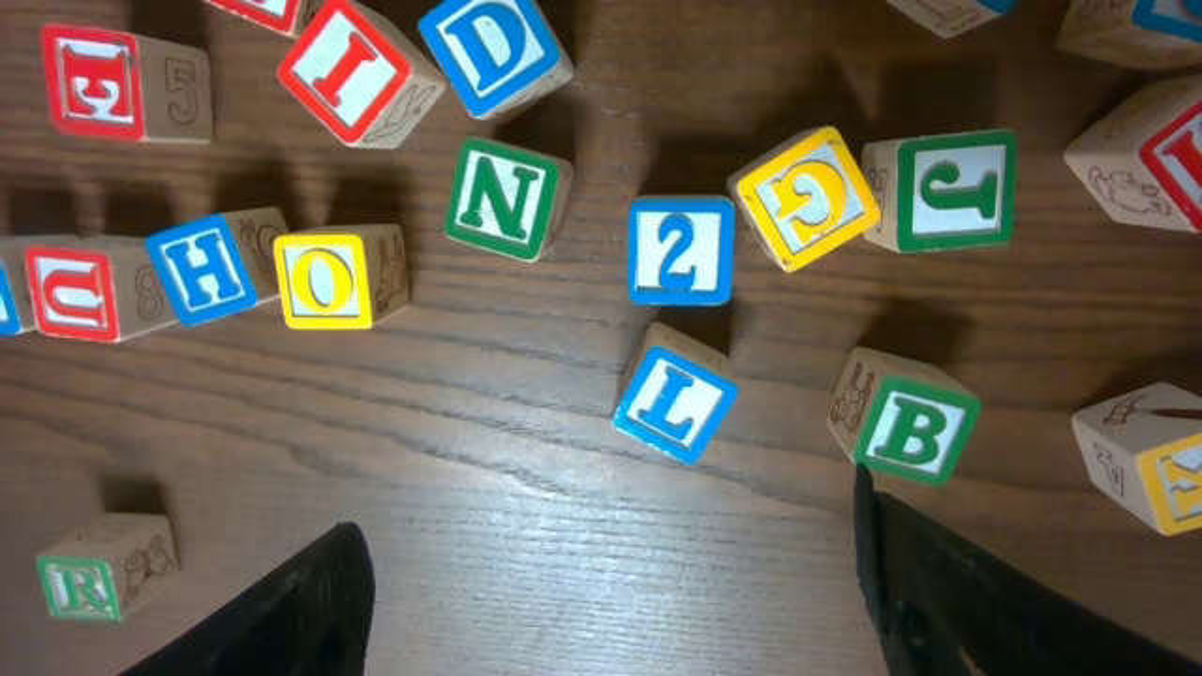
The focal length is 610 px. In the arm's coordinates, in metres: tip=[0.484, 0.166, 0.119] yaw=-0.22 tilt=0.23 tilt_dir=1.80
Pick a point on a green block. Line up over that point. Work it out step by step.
Green block: pixel (924, 415)
Spot straight below the gripper: (628, 382)
Offset right in the image ≈ 0.088 m
Offset up in the image ≈ -0.007 m
Image right, in the arm's axes = (cos(yaw), sin(yaw)) = (cos(-0.22), sin(-0.22)) = (0.976, -0.218)
Image up, in the arm's axes = (-sin(yaw), cos(yaw)) = (0.218, 0.976)
Move = offset right · image right + offset up · image up = 0.088 · (0.976, -0.218) + (-0.007) · (0.218, 0.976) = (0.084, -0.026) m
Goal = tip + move = (0.484, 0.166) + (0.084, -0.026) = (0.568, 0.140) m
Distance to move = √(0.084² + (-0.026)²) = 0.088 m
Lined up before moving (within 0.02 m)? 0.088 ≥ 0.02, so no
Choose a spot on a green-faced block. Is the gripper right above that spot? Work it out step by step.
Green-faced block: pixel (511, 188)
Spot straight below the gripper: (628, 382)
Offset right in the image ≈ -0.034 m
Offset up in the image ≈ 0.058 m
Image right, in the arm's axes = (cos(yaw), sin(yaw)) = (cos(-0.22), sin(-0.22)) = (0.976, -0.218)
Image up, in the arm's axes = (-sin(yaw), cos(yaw)) = (0.218, 0.976)
Move = offset right · image right + offset up · image up = -0.034 · (0.976, -0.218) + 0.058 · (0.218, 0.976) = (-0.021, 0.064) m
Goal = tip + move = (0.484, 0.166) + (-0.021, 0.064) = (0.463, 0.230) m
Distance to move = √((-0.021)² + 0.064²) = 0.067 m
Lined up (within 0.02 m)? 0.067 ≥ 0.02, so no
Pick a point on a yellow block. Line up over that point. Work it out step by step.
Yellow block: pixel (320, 260)
Spot straight below the gripper: (628, 382)
Offset right in the image ≈ -0.095 m
Offset up in the image ≈ 0.036 m
Image right, in the arm's axes = (cos(yaw), sin(yaw)) = (cos(-0.22), sin(-0.22)) = (0.976, -0.218)
Image up, in the arm's axes = (-sin(yaw), cos(yaw)) = (0.218, 0.976)
Move = offset right · image right + offset up · image up = -0.095 · (0.976, -0.218) + 0.036 · (0.218, 0.976) = (-0.085, 0.056) m
Goal = tip + move = (0.484, 0.166) + (-0.085, 0.056) = (0.399, 0.222) m
Distance to move = √((-0.085)² + 0.056²) = 0.102 m
Lined up before moving (within 0.02 m)? 0.102 ≥ 0.02, so no
